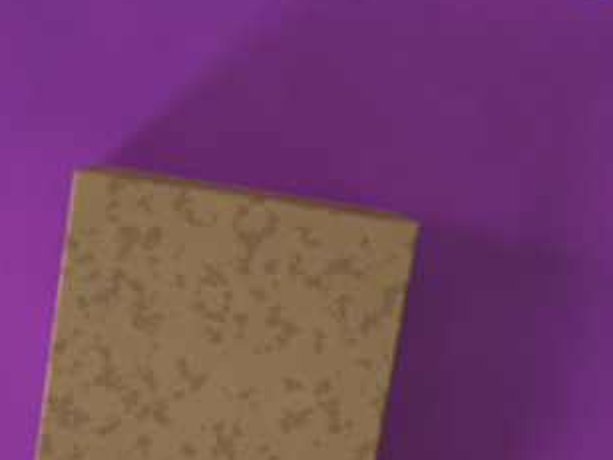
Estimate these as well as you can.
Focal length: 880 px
### From the camera's viewpoint, is the surface at x=500, y=285 closer in than the surface at x=184, y=249? Answer yes or no.
no

### What is the distance between the box near x=211, y=393 and the surface at x=446, y=180, measured point to point (inches)?
They're about 3.3 in apart.

### Which is farther from the spot the photo was taken from, the surface at x=568, y=427 or the box near x=211, y=393?
The more distant is the surface at x=568, y=427.

### How far is the surface at x=446, y=180 from me, looking through this camera (inches)?
Looks like 9.1 in.

### Q: distance between the surface at x=385, y=311 and the surface at x=211, y=50 (inches)?
Roughly 3.2 in in a straight line.

### Distance of the surface at x=385, y=311 from camera < 3 in? Answer yes or no.
no

### I want to know how far the surface at x=211, y=50 is from the camera. In inches, please.
I'd say 8.8 in.

### How far into the scene is the surface at x=154, y=0, counting from the camera (inches)?
The depth is 8.7 in.

